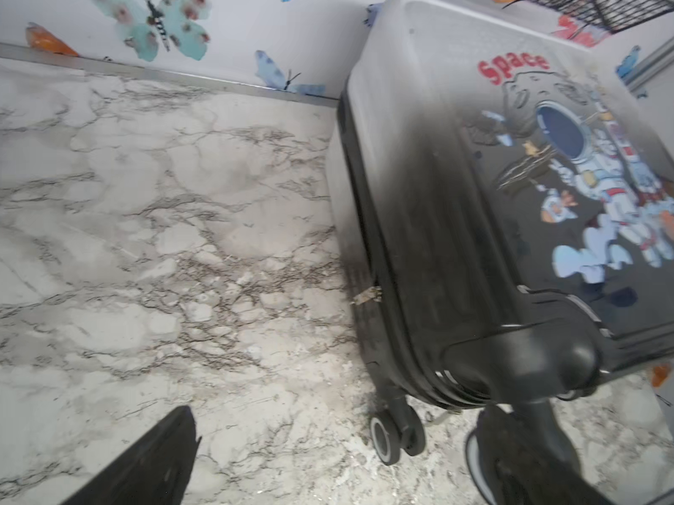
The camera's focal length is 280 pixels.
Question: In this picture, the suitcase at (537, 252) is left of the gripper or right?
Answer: right

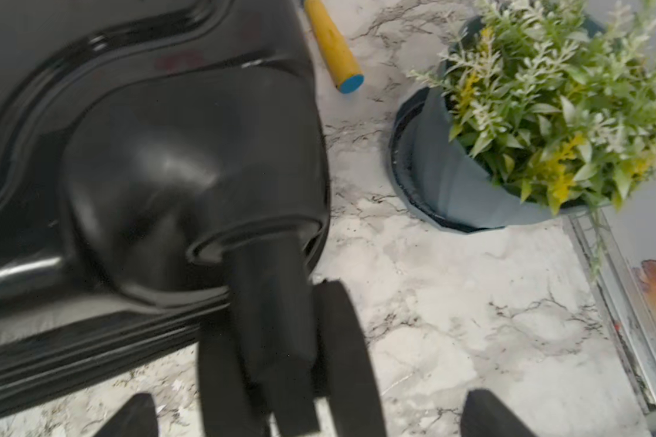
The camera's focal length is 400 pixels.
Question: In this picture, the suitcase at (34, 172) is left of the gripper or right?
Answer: left

